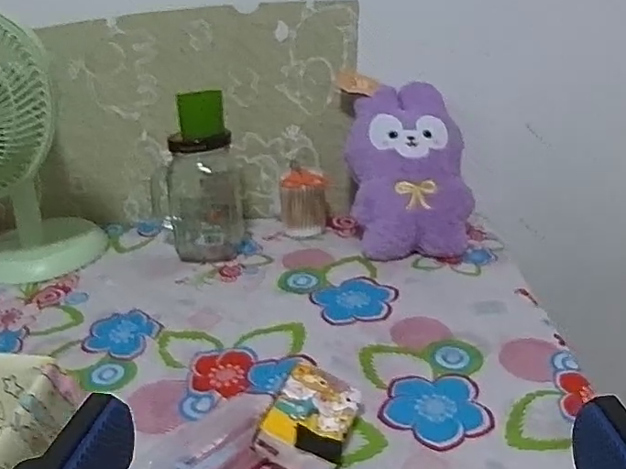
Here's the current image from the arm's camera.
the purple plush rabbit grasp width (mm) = 119
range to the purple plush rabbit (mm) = 622
